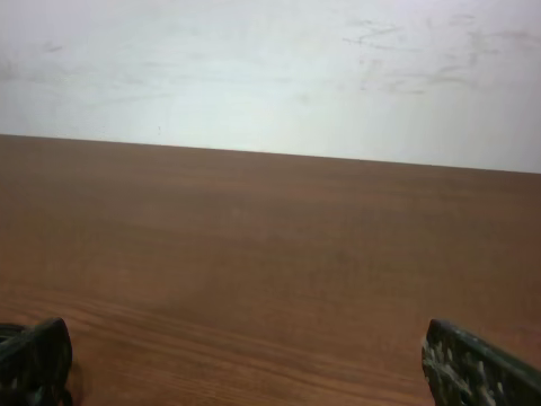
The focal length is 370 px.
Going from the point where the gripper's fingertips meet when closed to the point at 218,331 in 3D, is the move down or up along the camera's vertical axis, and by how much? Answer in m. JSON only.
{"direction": "down", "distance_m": 0.076}

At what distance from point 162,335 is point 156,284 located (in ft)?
0.217

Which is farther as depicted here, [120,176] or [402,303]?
[120,176]

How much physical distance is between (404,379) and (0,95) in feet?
2.790

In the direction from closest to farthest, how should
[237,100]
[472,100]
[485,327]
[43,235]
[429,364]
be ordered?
[429,364] → [485,327] → [43,235] → [472,100] → [237,100]

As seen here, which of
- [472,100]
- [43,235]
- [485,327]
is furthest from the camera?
[472,100]

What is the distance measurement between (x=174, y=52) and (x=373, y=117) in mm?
341

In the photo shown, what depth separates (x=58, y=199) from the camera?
509 mm

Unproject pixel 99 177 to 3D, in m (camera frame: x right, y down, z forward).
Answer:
(-0.274, -0.041, 0.569)

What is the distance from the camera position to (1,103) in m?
0.714

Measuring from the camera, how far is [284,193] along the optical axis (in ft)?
1.721

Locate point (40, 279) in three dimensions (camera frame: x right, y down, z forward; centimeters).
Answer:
(-24.1, 8.0, 36.6)

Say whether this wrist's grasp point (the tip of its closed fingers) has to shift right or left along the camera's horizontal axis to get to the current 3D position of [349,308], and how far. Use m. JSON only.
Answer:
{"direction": "right", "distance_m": 0.078}

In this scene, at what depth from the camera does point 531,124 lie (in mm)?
547

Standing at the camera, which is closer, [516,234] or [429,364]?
[429,364]

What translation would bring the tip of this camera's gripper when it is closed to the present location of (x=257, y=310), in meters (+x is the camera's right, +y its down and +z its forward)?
(-0.006, 0.064, 0.239)

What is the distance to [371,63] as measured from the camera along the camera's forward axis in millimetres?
546

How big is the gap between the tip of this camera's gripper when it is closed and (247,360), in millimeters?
215

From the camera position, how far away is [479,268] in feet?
1.271

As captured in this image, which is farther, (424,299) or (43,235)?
(43,235)

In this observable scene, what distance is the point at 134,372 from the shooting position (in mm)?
277

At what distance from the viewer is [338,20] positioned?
1.724ft

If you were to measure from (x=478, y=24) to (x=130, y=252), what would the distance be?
532 millimetres

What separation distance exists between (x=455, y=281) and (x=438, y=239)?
7.0cm

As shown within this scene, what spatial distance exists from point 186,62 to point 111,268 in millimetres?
374

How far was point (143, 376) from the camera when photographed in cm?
27.6

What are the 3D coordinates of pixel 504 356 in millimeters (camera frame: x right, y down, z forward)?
(45, 30, 74)
